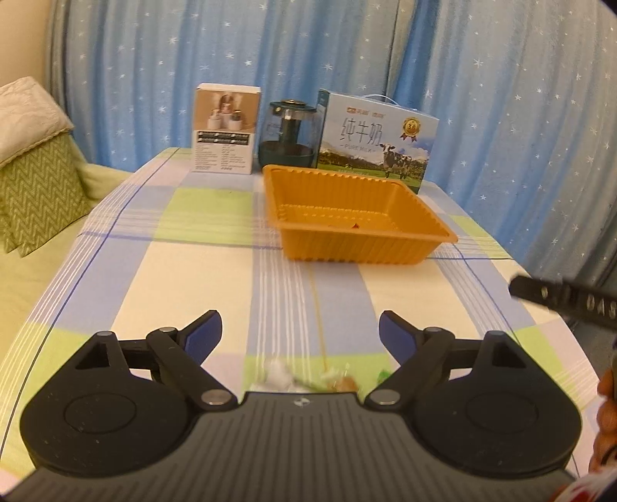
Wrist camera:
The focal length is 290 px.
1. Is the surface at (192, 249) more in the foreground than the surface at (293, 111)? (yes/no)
Yes
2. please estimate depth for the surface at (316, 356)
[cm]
27.1
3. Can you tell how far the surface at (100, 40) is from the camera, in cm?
75.7
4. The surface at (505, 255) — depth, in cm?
50.1
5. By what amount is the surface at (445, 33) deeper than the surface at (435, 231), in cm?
15.5
